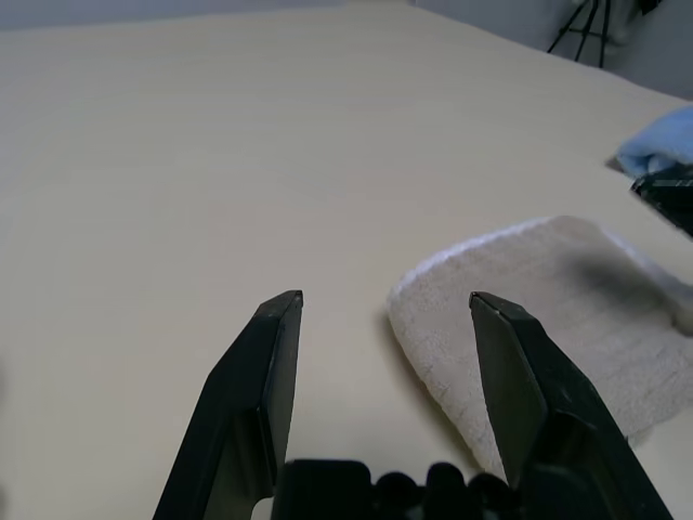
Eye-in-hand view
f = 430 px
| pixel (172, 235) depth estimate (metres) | 0.334 |
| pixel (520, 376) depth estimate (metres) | 0.087 |
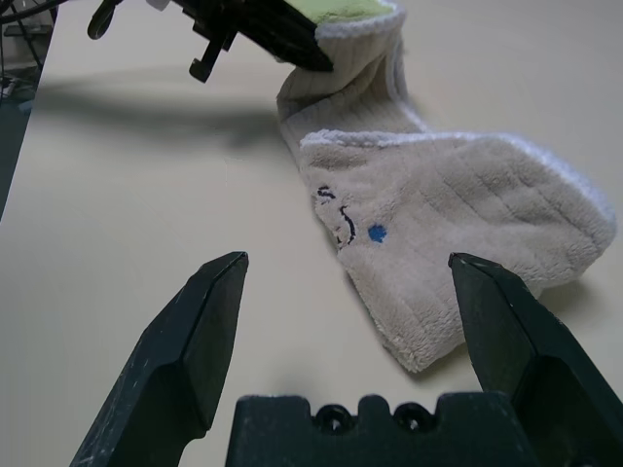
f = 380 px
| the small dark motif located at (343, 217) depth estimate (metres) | 0.211 |
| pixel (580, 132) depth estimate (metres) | 0.348 |
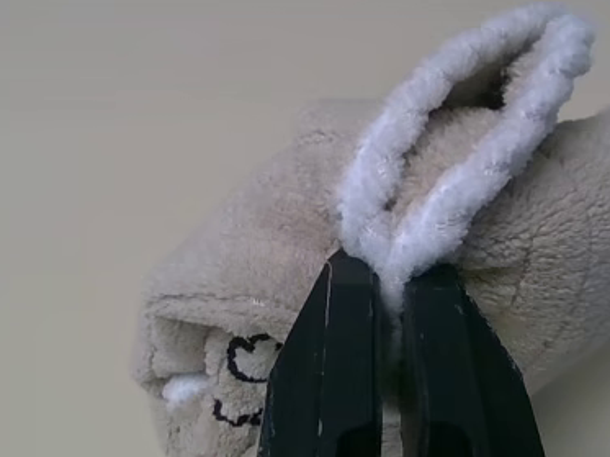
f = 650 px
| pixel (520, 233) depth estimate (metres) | 0.127 |
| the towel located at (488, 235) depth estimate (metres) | 0.127 |
